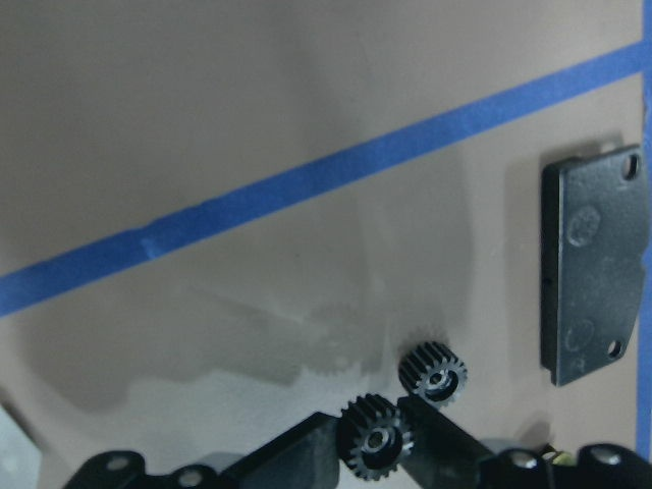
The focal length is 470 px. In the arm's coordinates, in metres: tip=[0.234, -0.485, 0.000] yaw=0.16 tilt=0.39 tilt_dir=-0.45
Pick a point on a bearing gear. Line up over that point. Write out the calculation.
Bearing gear: pixel (376, 439)
Spot straight below the gripper: (358, 404)
Error right in the image ≈ -0.007 m, ignoring height (the point only appears right of the landing spot because of the viewpoint)
Error up in the image ≈ 0.013 m, ignoring height (the point only appears below the landing spot because of the viewpoint)
Image right, in the arm's axes = (cos(yaw), sin(yaw)) = (cos(0.16), sin(0.16)) = (0.987, 0.159)
Image up, in the arm's axes = (-sin(yaw), cos(yaw)) = (-0.159, 0.987)
Move = error right * image right + error up * image up = -0.007 * (0.987, 0.159) + 0.013 * (-0.159, 0.987) = (-0.009, 0.012) m
Goal = tip + move = (0.234, -0.485) + (-0.009, 0.012) = (0.225, -0.473) m
Length of the move = sqrt((-0.009)^2 + 0.012^2) = 0.015 m
Already lined up (within 0.02 m)? 0.015 < 0.02, so yes
